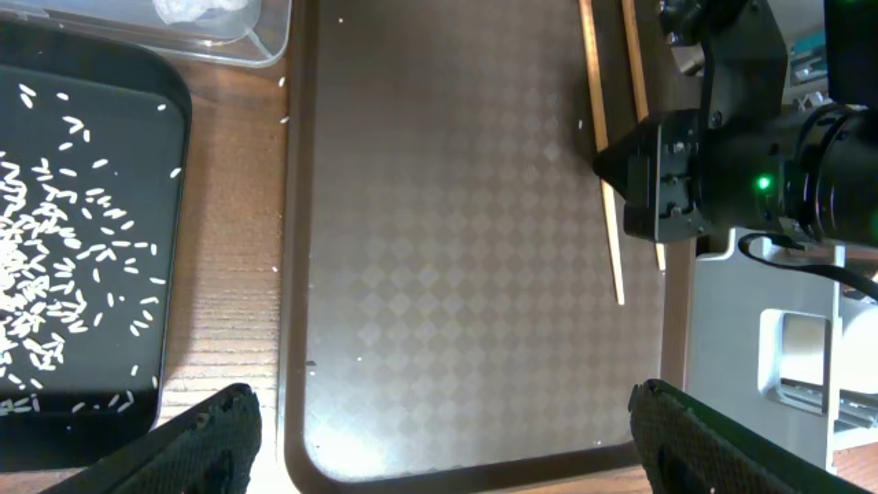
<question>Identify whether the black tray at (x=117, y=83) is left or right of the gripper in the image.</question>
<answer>The answer is left.</answer>
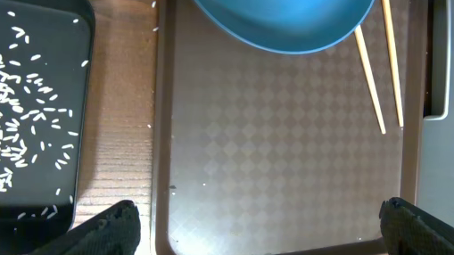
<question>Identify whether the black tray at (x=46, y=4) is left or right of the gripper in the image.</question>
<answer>The answer is left.</answer>
